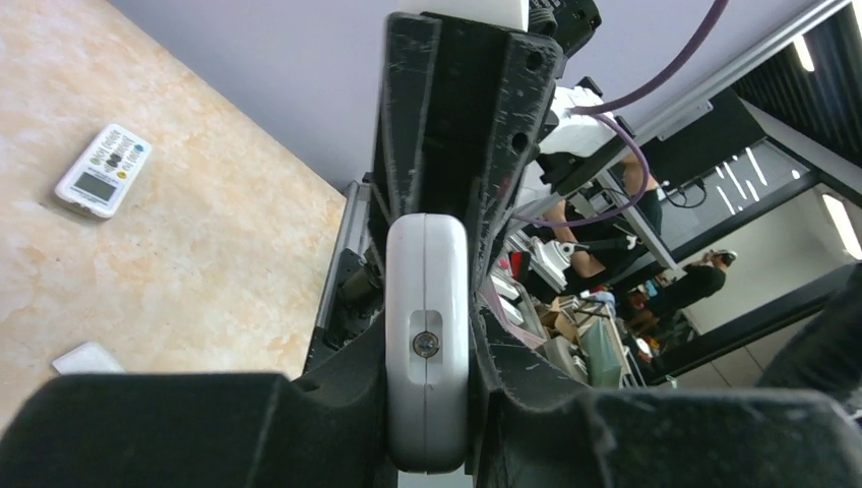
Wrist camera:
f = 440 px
Operator: The white remote at (94, 185): left or right of the hand? Format: JSON
Robot: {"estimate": "left"}
Operator: What is the distance between the camera and the white remote at (94, 185) in millimeters? Format: JSON
Robot: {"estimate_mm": 426}
